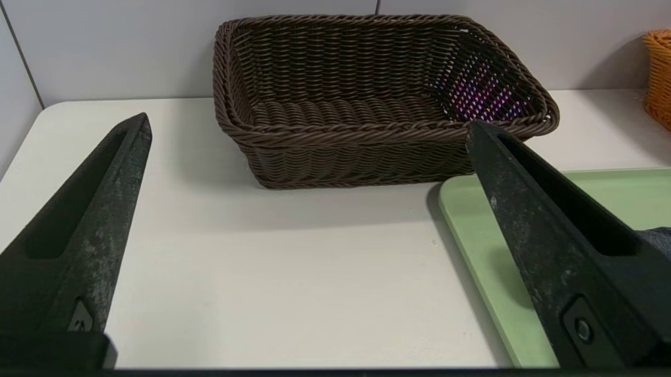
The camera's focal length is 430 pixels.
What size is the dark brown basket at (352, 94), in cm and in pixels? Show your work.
Physical size ~ 29.3 cm
Opposite edges: (215, 103), (548, 94)
Size in the image = sqrt((548 - 215)**2 + (103 - 94)**2) = 333 px
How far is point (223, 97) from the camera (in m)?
0.362
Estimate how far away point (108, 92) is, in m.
0.522
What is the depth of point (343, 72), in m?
0.502
